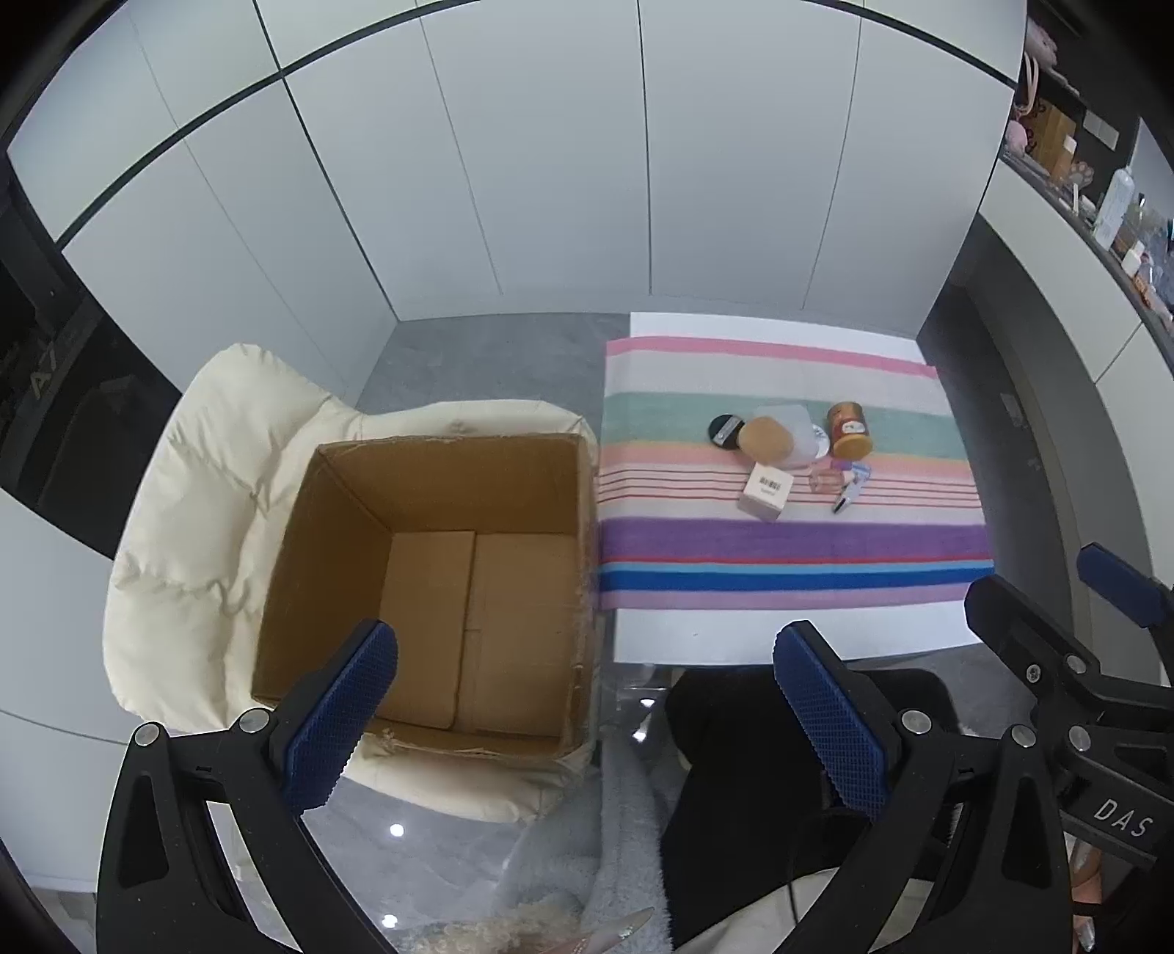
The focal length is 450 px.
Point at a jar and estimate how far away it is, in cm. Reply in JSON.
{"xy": [850, 430], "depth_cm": 51.5}
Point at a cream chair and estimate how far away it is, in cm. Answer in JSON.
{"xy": [199, 507], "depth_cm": 41.3}
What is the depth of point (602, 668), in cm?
51.5
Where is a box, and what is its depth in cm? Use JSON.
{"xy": [765, 490], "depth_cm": 49.8}
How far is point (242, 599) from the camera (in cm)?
46.1
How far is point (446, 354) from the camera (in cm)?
135.5
